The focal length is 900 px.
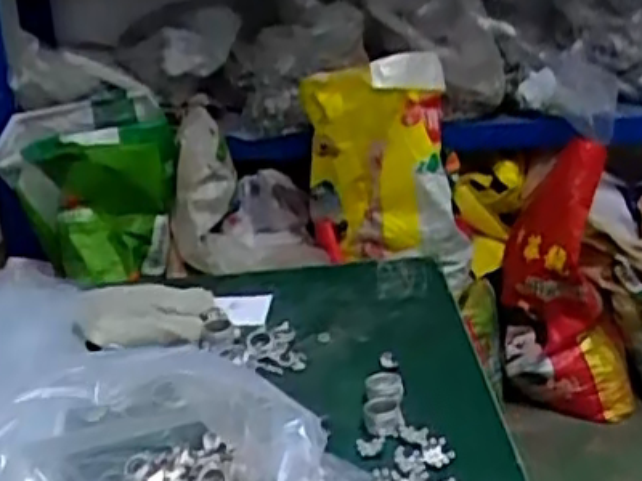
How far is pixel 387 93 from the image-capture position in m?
1.585

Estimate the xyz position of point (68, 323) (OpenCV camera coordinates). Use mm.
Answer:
(-217, 71, 781)

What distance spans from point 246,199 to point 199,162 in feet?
0.680

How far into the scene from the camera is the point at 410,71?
1623mm

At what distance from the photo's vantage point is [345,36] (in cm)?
182.1

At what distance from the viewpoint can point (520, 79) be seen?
1902 millimetres

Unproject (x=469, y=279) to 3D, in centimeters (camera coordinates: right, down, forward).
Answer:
(31.0, 8.2, 188.5)

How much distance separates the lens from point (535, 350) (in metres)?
1.846

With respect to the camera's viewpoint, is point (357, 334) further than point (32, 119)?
No

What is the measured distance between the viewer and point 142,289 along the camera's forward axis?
81.6cm

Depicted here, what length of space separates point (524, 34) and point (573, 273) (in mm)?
537

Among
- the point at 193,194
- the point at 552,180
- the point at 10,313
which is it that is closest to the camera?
the point at 10,313

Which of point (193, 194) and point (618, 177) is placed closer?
point (193, 194)

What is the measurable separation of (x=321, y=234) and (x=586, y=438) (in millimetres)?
662

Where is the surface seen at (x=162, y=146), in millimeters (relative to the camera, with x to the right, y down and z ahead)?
(-328, -195, 1879)

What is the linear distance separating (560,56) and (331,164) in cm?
60.8

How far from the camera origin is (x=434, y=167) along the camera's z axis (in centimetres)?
169.0

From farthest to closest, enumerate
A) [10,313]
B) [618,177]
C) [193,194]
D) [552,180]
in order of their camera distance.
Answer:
[618,177], [552,180], [193,194], [10,313]

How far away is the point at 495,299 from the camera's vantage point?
1858 millimetres

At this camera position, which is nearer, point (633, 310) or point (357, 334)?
point (357, 334)

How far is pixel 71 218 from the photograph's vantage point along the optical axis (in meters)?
1.742

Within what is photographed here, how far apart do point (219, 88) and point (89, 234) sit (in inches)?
19.44

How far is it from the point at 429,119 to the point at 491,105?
0.269 meters
